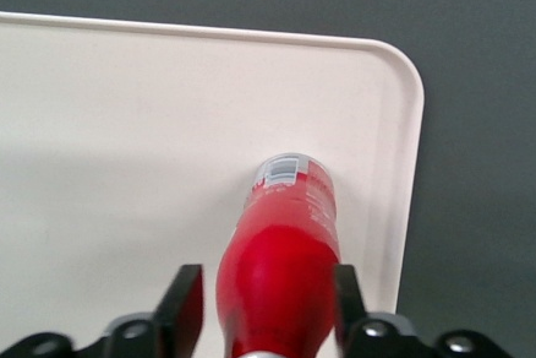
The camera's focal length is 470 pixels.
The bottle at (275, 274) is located 1.0 cm from the end effector's fingertips.
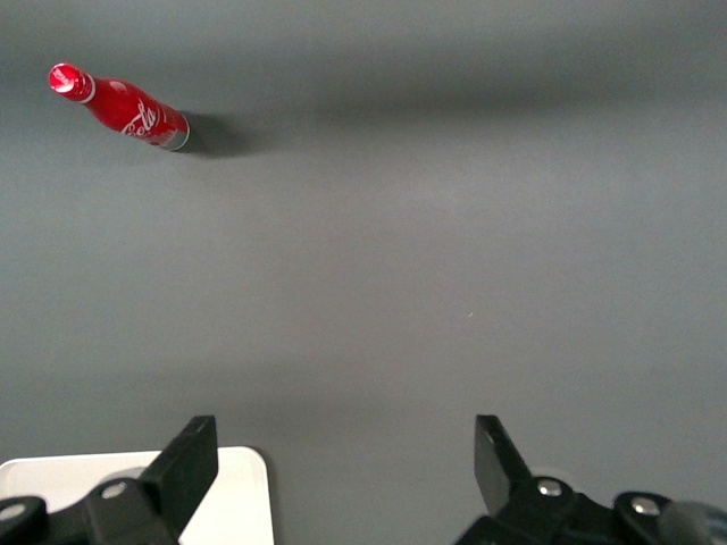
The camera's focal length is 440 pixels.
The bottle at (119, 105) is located 43.1 cm from the end effector's fingertips.
